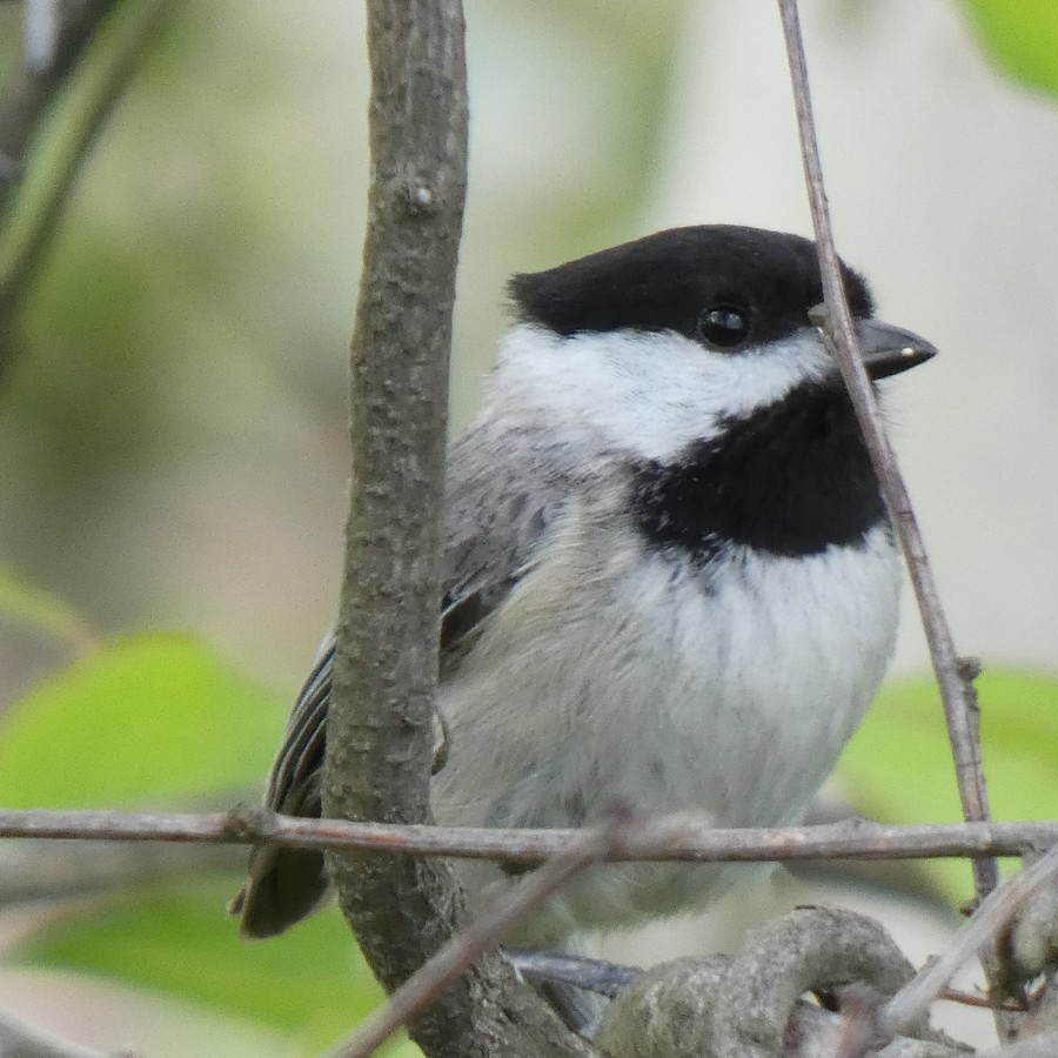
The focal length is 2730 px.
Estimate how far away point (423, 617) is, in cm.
17.1
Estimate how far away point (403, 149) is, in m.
0.159
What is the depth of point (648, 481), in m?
0.232
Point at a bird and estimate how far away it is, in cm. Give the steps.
Pixel: (643, 574)
Endpoints: (486, 890), (807, 241)
Size in pixels = sqrt((807 - 486)^2 + (890 - 241)^2) = 724 px
Actual size: about 6.2 cm
Depth = focal length * actual size / size in pixels = 2730 * 6.2 / 724 = 23.4 cm
